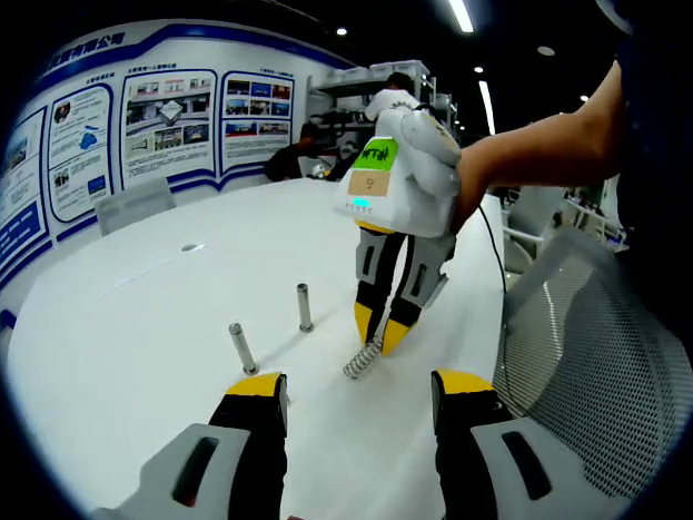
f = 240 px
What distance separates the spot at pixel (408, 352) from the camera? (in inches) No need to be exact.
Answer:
Depth: 9 in.
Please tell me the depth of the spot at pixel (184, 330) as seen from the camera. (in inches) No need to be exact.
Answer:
I'd say 9 in.
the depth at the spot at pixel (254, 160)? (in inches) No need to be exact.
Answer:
About 86 in.
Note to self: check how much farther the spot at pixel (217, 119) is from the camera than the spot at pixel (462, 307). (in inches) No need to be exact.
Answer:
53 in, approximately.
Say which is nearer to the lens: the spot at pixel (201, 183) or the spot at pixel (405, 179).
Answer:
It's the spot at pixel (405, 179).
